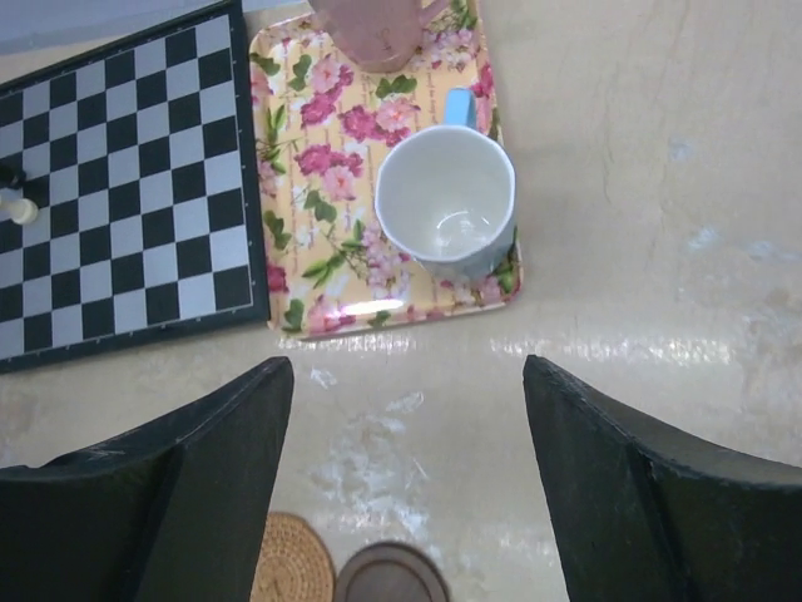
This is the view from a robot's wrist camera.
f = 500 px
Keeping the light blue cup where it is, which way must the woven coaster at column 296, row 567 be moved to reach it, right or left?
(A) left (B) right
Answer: B
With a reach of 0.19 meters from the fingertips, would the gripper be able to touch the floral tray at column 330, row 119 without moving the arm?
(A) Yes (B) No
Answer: B
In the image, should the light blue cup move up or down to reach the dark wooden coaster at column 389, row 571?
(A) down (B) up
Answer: A
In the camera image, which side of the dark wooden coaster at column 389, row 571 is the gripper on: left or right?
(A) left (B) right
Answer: B
